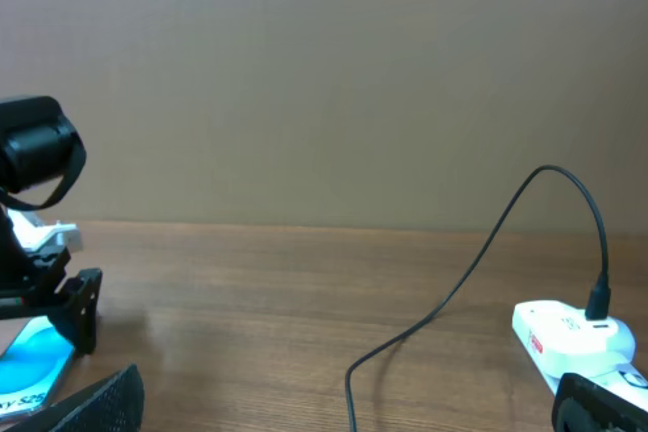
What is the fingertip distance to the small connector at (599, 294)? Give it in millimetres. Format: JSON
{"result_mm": 310}
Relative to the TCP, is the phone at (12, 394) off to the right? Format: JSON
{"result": false}
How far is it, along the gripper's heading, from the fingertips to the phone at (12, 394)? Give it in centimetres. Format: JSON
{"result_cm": 18.7}
